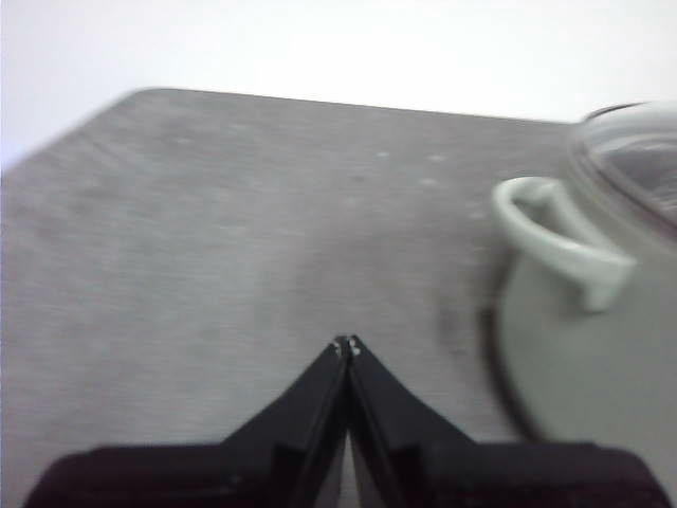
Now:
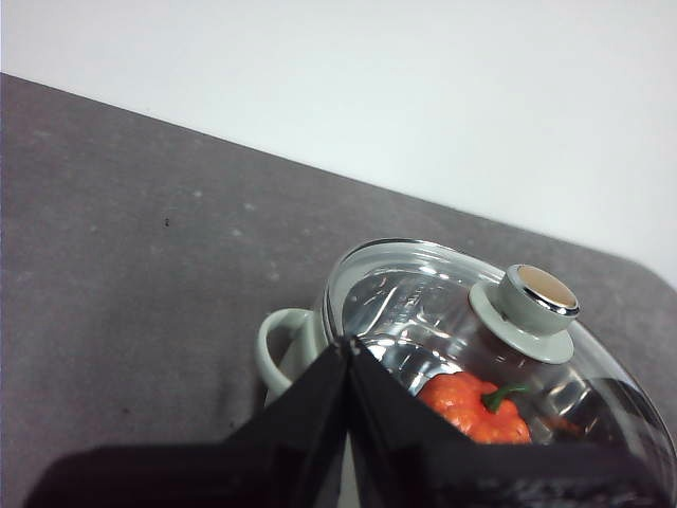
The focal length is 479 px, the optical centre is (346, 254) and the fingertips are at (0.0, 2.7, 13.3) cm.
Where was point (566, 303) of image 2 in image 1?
out of view
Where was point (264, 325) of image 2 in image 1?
[502, 191]
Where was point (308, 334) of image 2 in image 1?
[560, 202]
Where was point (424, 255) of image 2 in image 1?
out of view
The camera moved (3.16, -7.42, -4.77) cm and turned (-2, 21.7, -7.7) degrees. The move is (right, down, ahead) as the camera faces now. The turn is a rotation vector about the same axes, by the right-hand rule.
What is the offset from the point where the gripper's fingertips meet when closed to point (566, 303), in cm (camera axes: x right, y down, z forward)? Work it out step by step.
In image 1: out of view, so can't triangulate
Depth ≈ 27.9 cm
Right of the camera = (x - centre x) × depth / focal length = (566 - 346) × 27.9 / 479 = 12.8 cm
Down from the camera = (y - centre y) × depth / focal length = (303 - 254) × 27.9 / 479 = 2.9 cm
From the fingertips = (right, down, depth) - fingertips = (12.8, 2.9, 27.9) - (0.0, 2.7, 13.3) = (12.8, 0.2, 14.6) cm
Between the fingers? no
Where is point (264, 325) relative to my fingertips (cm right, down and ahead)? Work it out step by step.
In image 1: (502, 191)
Lens distortion: small
With the camera's turn undone = (502, 191) rotated by (2, -21.7, 7.7) degrees = (324, 186)
Disparity in y = 186 - 325 = -139 px
Pixels from centre = 186 - 254 = -68 px
Depth = (focal length × move down - pixels from centre × move ahead) / disparity = (479 × (-7.42) - (-68) × (-4.77)) / (-139) = (-3554.18 - 324.36) / (-139) = -3878.54 / (-139) = 27.9 cm
Right of the camera = (x - centre x) × depth / focal length = (264 - 346) × 27.9 / 479 = -4.8 cm
Down from the camera = (y - centre y) × depth / focal length = (325 - 254) × 27.9 / 479 = 4.1 cm
From the fingertips = (right, down, depth) - fingertips = (-4.8, 4.1, 27.9) - (0.0, 2.7, 13.3) = (-4.8, 1.4, 14.6) cm
Between the fingers? no
